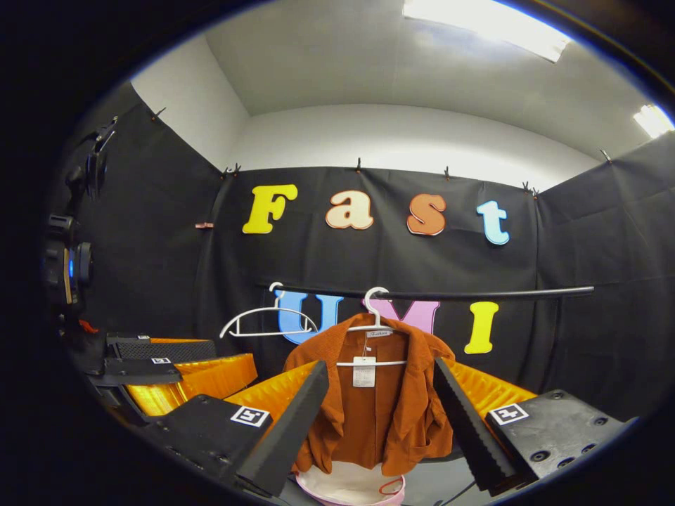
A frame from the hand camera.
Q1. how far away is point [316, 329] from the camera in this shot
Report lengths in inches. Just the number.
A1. 30.9

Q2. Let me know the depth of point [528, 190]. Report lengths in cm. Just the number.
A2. 98.5

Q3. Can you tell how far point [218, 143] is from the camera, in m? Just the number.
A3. 1.421

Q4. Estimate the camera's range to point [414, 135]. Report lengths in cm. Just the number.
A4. 157.1

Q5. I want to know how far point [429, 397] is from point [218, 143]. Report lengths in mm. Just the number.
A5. 2095

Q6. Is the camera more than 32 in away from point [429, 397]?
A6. No

